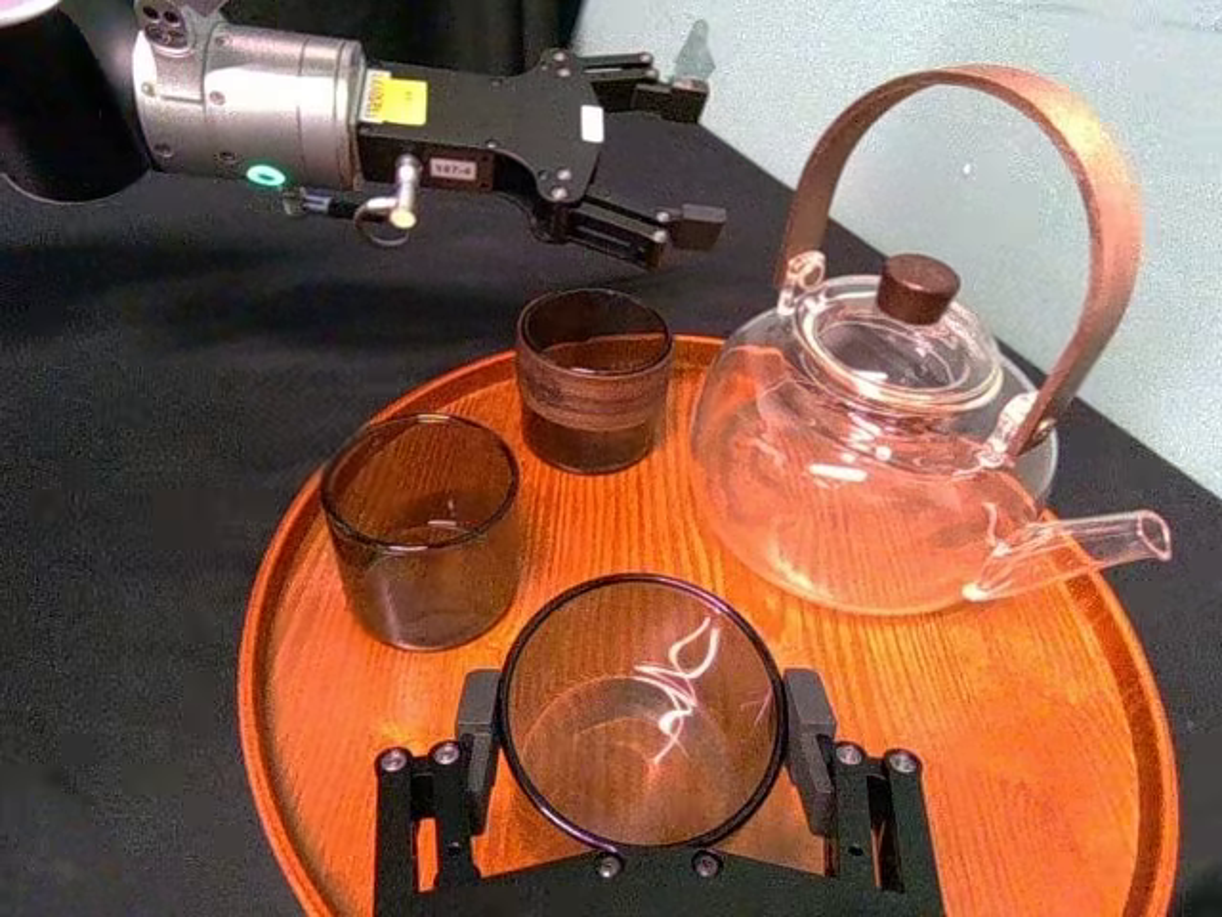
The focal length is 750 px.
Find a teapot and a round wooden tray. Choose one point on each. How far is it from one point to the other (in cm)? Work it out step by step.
Teapot: pixel (875, 449), depth ≈ 26.4 cm
Round wooden tray: pixel (1024, 698), depth ≈ 27.8 cm
Difference across the image ≈ 11.0 cm
Depth difference = 27.8 - 26.4 = 1.4 cm
Total distance = √(difference across the image² + depth difference²) = √(11.0² + 1.4²) = 11.1 cm
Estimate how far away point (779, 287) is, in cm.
31.5
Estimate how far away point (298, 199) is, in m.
0.34
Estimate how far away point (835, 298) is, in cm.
29.7
